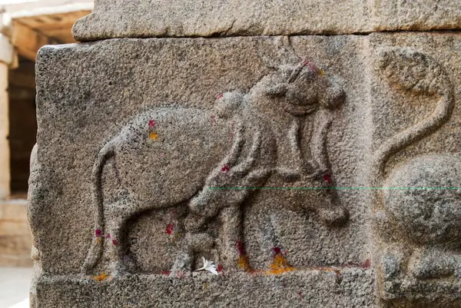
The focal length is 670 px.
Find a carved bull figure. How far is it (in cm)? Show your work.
Position in the image: (219, 159)
Opposite edges: (97, 212), (343, 97)
Size in pixels = √((343 - 97)² + (212 - 97)²) = 272 px
Real size ≈ 40.0 cm
Distance from the camera = focal length × real size / size in pixels = 670 × 40.0 / 272 = 98.5 cm
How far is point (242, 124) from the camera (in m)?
0.983
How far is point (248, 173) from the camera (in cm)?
98.1
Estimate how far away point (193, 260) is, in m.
0.999
